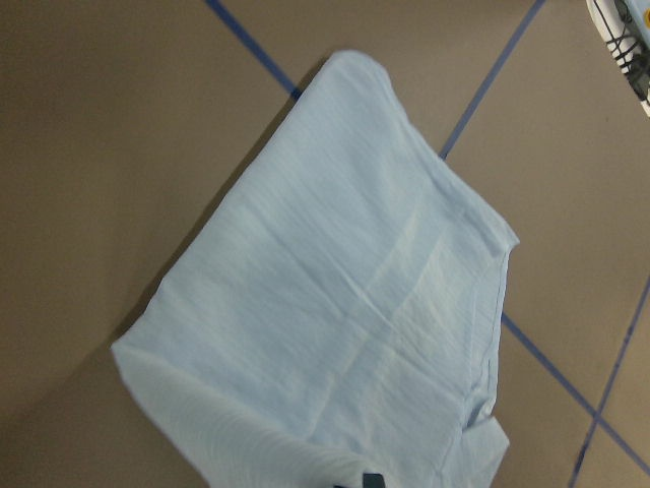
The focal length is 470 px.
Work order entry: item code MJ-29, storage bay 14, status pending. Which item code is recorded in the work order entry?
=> The recorded item code is MJ-29.
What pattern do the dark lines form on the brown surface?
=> A grid of crossing lines
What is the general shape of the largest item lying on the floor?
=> It is roughly rectangular with uneven edges.
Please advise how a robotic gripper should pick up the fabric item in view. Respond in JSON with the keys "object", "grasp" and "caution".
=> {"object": "light blue cloth", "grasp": "pinch a raised fold or an edge and lift slowly", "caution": "the fabric is soft and may unfold when lifted"}
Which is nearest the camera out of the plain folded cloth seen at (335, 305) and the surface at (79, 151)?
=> surface at (79, 151)
